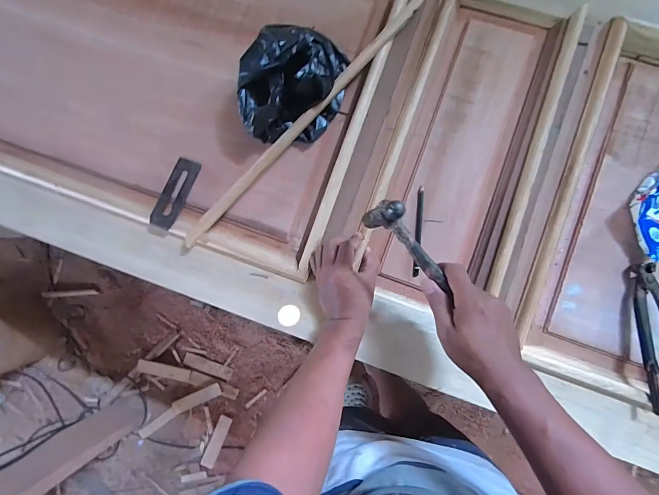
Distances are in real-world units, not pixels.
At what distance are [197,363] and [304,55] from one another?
1292 mm

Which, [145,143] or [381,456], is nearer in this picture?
[381,456]

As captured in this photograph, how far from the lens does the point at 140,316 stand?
1.412 meters

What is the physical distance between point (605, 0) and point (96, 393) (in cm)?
194.7

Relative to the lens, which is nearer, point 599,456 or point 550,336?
point 599,456

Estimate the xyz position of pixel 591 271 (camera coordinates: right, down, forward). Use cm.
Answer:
(42.8, 3.9, 55.0)

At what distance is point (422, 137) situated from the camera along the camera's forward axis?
1.937 feet

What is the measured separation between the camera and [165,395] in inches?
55.11

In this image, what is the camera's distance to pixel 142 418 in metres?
1.363

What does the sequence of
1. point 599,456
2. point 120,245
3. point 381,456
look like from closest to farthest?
point 599,456 → point 381,456 → point 120,245

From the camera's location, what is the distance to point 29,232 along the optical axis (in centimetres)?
61.3

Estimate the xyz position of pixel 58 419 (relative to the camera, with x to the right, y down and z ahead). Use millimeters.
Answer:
(-1166, 740, 1445)

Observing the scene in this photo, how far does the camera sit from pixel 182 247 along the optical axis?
0.587 meters

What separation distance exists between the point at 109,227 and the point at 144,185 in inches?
3.81

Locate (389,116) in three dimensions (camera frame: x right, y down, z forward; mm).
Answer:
(103, -226, 580)

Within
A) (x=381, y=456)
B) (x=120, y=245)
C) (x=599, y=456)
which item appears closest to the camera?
(x=599, y=456)

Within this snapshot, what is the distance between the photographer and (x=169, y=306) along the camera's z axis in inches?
55.04

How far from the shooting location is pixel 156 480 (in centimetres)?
139.8

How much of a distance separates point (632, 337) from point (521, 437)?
0.328m

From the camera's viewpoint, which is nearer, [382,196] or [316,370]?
[316,370]

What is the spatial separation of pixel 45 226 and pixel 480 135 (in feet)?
2.590

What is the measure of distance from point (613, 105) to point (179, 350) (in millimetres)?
1535

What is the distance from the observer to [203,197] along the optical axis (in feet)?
1.976
